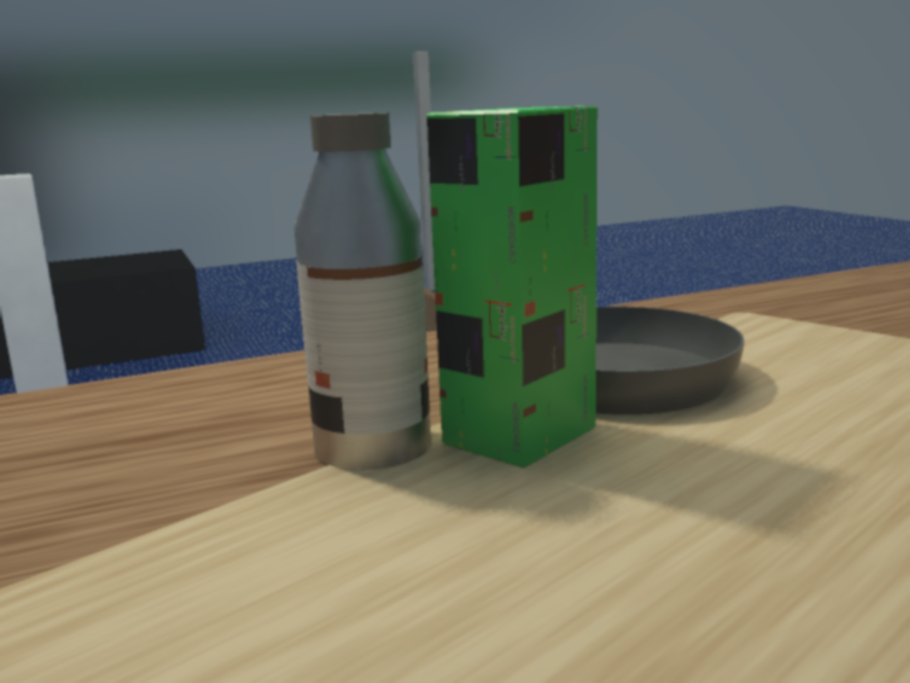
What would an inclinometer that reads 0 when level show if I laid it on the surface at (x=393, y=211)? 66 deg
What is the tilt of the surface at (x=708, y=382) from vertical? 14 deg
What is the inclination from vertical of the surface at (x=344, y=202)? 24 deg
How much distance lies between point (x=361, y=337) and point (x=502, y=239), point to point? 0.064 m
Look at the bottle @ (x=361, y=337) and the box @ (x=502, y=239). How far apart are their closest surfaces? 0.004 m
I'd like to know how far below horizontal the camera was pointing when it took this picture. 16 deg
